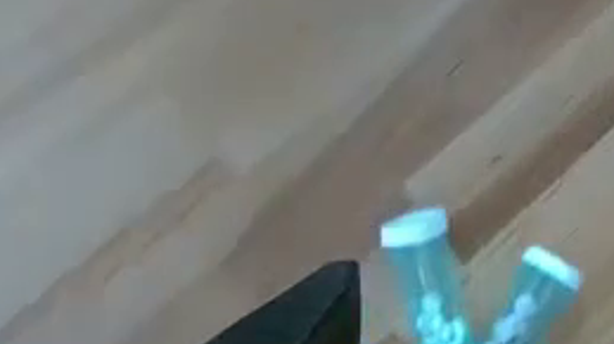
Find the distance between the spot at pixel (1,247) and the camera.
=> It's about 29.9 cm away.
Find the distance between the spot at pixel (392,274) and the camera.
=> It's about 32.1 cm away.
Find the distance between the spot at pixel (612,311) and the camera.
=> It's about 33.8 cm away.
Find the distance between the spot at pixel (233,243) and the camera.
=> It's about 31.1 cm away.
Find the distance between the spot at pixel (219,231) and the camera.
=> It's about 31.0 cm away.
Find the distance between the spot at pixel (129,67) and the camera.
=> It's about 30.5 cm away.
